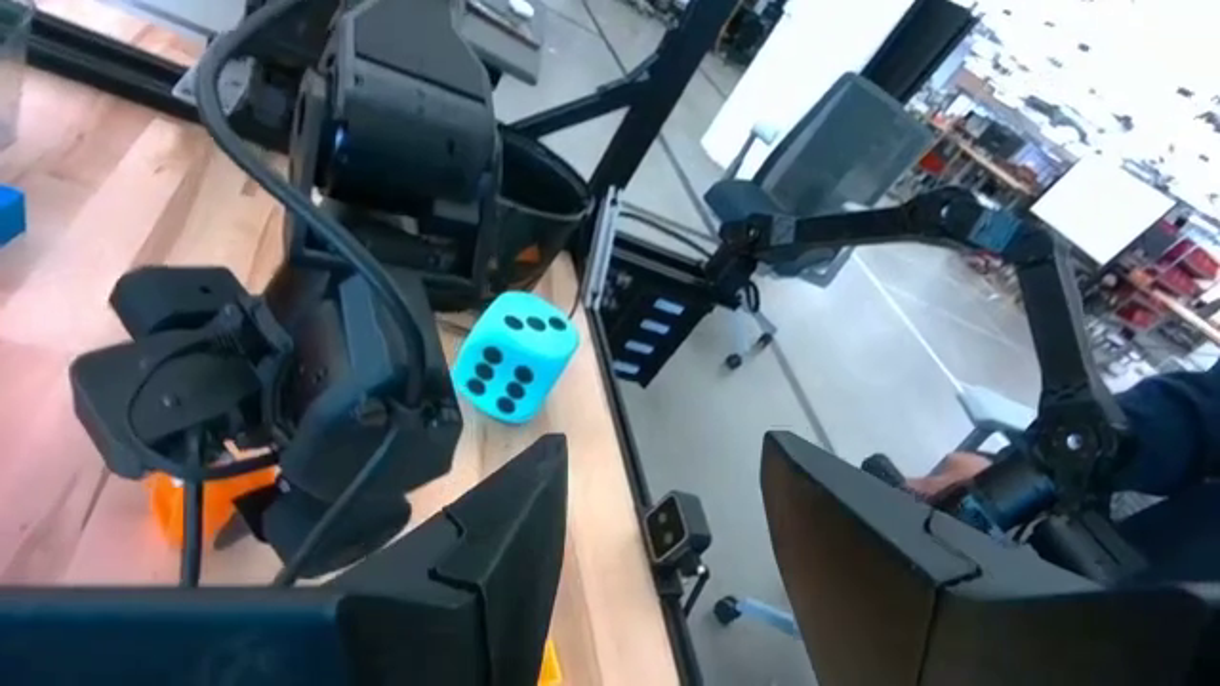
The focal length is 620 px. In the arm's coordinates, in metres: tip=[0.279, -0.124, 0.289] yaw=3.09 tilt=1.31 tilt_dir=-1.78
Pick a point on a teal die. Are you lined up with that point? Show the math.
Teal die: at (519, 349)
Going straight down, the gripper lands: below the image
Gap right in the image: about 0.029 m
Gap up in the image: about 0.312 m
Image right, in the arm's axes = (cos(yaw), sin(yaw)) = (cos(3.09), sin(3.09)) = (-0.999, 0.052)
Image up, in the arm's axes = (-sin(yaw), cos(yaw)) = (-0.052, -0.999)
Move = gap right * image right + gap up * image up = 0.029 * (-0.999, 0.052) + 0.312 * (-0.052, -0.999) = (-0.045, -0.310) m
Goal = tip + move = (0.279, -0.124) + (-0.045, -0.310) = (0.234, -0.434) m
Distance to move = sqrt((-0.045)^2 + (-0.310)^2) = 0.313 m
Lined up (within 0.02 m)? 0.313 >= 0.02, so no
